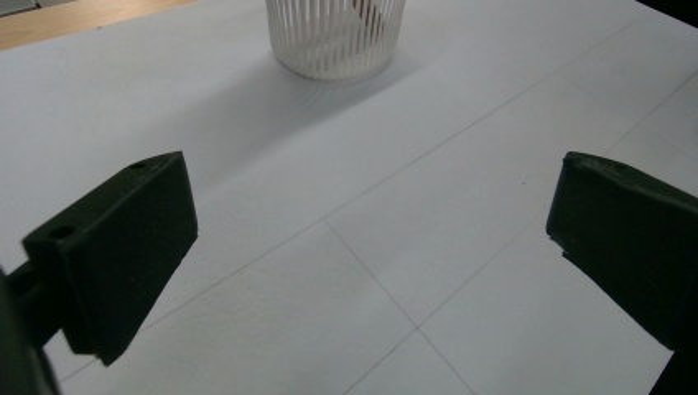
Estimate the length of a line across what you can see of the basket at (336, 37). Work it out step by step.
Actual size ≈ 11.6 cm
Opposite edges: (270, 41), (397, 41)
Size in pixels = 397 - 270 = 127 px
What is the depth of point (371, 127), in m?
0.303
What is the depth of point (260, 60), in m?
0.339
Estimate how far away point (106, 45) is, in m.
0.330
